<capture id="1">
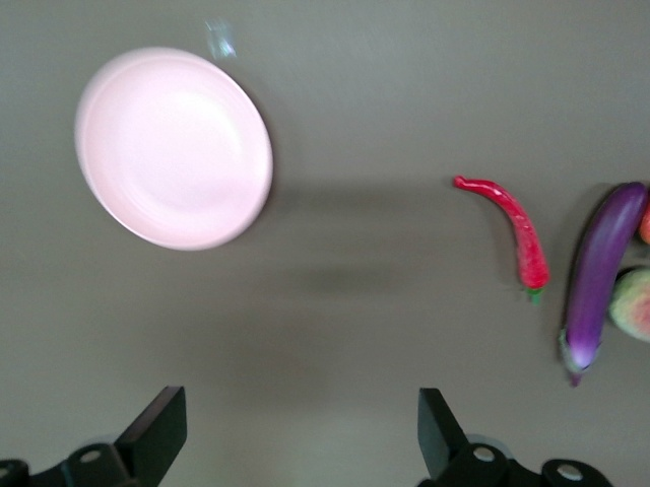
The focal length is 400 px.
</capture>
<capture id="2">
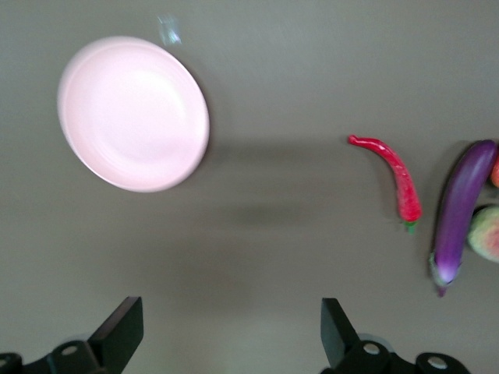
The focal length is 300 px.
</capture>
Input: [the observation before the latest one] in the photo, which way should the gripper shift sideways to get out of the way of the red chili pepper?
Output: left
